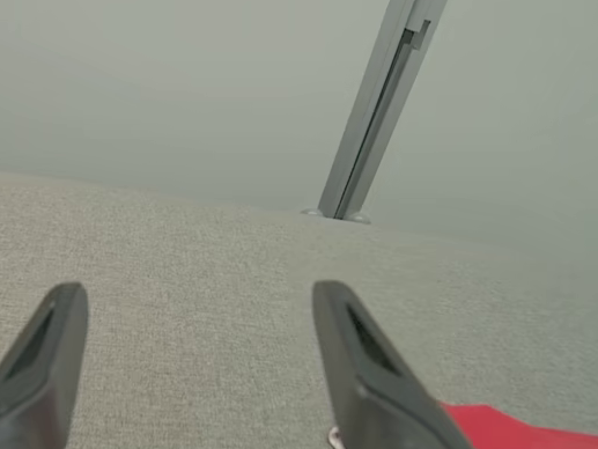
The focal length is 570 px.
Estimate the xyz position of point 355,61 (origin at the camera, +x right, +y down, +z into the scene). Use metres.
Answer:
(0.067, -0.198, 0.725)

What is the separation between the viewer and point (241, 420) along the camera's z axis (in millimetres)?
244

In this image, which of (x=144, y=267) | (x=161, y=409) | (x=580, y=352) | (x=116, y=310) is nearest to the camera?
(x=161, y=409)

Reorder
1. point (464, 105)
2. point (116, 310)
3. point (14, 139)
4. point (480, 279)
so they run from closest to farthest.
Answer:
point (116, 310) < point (480, 279) < point (14, 139) < point (464, 105)

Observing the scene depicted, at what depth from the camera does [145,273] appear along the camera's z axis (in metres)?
0.324

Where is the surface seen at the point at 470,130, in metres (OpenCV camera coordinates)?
(0.225, -0.125, 0.810)

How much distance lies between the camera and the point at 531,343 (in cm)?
37.6

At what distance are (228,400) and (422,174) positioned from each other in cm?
63.0

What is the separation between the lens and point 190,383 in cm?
25.4

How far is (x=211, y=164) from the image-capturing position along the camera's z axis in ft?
2.460

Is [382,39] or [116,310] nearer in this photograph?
[116,310]

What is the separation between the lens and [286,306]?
33.1cm

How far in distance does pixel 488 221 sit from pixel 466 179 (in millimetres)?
85

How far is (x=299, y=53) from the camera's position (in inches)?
27.69

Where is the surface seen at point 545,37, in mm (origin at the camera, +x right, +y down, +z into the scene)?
(302, -231, 766)

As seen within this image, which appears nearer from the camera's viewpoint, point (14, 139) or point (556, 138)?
point (14, 139)

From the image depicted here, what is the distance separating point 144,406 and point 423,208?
0.678m

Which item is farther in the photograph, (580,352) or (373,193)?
(373,193)

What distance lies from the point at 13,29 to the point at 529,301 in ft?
1.938

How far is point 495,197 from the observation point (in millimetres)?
871

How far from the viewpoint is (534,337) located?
38.2cm

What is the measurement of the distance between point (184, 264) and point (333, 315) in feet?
0.855

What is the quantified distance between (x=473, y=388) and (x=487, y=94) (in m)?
0.560
